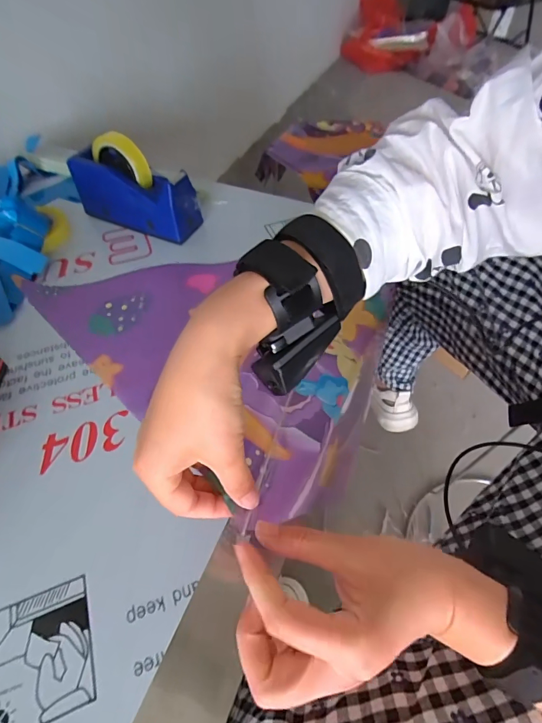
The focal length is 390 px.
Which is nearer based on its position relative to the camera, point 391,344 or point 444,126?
point 444,126

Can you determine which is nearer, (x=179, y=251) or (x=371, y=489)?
(x=179, y=251)

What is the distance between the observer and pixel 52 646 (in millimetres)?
316

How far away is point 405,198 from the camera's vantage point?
242 mm

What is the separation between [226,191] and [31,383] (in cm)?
48.9

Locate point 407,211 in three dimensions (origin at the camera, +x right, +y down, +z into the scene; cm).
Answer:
(8.7, -9.6, 24.6)

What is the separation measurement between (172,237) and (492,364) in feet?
1.679

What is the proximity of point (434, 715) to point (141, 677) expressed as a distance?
213mm

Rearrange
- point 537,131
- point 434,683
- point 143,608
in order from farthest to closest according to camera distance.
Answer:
point 143,608
point 434,683
point 537,131

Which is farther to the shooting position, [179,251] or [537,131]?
[179,251]

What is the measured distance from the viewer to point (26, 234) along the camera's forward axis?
0.584 metres

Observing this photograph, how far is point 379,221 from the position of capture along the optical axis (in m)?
0.244

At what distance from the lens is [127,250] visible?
2.099ft

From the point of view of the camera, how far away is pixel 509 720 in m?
0.227

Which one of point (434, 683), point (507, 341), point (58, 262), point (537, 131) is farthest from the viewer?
point (58, 262)

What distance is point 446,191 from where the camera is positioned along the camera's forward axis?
24.3 cm

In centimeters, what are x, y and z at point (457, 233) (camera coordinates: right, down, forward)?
(12.4, -8.5, 25.7)

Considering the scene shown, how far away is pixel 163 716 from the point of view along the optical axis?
28.8 centimetres

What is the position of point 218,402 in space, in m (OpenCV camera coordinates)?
(-0.030, 0.023, 0.218)

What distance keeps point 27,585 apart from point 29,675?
0.067 meters

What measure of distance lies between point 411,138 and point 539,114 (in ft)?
0.223

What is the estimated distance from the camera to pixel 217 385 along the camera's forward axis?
216 mm

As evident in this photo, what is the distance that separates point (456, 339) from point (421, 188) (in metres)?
0.366
